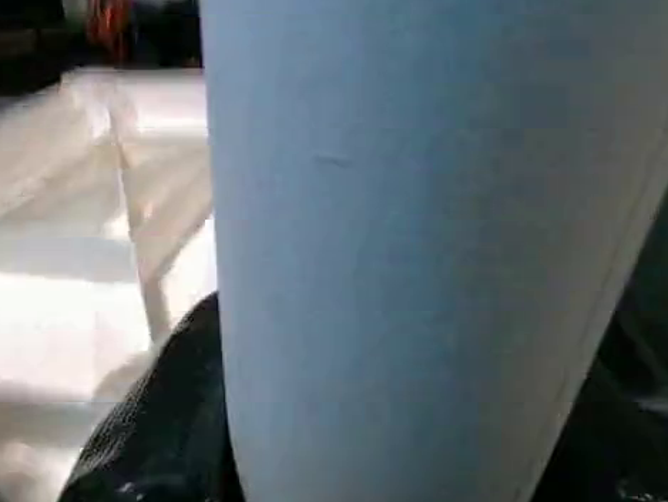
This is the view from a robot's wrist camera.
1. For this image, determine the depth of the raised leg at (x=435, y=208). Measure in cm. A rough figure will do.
~5 centimeters
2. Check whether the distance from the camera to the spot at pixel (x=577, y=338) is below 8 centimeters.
yes
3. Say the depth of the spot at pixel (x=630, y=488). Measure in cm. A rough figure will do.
~6 centimeters
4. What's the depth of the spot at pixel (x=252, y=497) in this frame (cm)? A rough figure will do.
~7 centimeters
